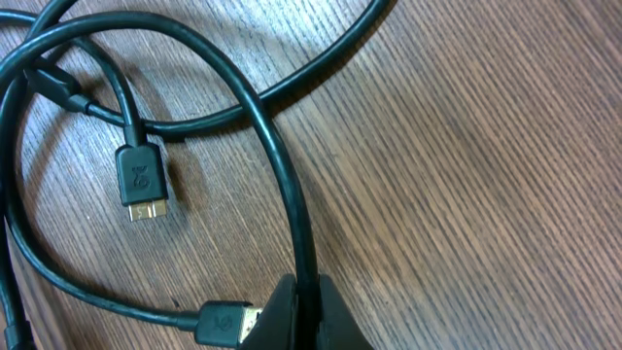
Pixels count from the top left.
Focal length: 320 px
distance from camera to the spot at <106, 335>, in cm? 12.8 centimetres.
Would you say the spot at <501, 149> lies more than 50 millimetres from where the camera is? Yes.
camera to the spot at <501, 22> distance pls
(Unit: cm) 11.0 centimetres.
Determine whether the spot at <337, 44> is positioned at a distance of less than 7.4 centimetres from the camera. No.
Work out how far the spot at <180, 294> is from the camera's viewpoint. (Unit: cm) 12.4 centimetres.
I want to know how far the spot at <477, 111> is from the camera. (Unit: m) 0.111 metres.
